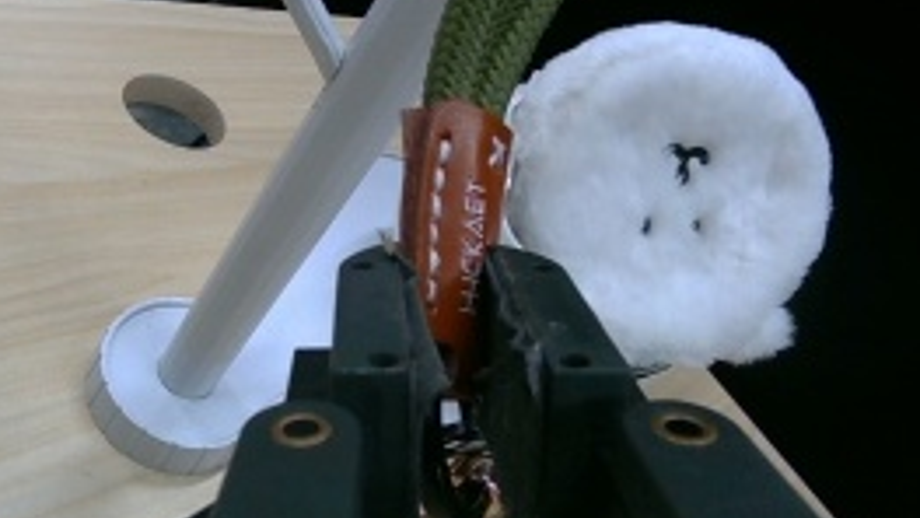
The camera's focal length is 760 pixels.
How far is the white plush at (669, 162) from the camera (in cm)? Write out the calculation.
Physical size ~ 12.3 cm
Edge pixels: (664, 363), (673, 23)
Size in pixels = sqrt((673 - 664)**2 + (363 - 23)**2) = 340 px
Depth = focal length * physical size / size in pixels = 760 * 12.3 / 340 = 27.5 cm
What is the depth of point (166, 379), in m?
0.237
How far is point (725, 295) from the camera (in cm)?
29.3
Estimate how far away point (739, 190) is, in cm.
29.5
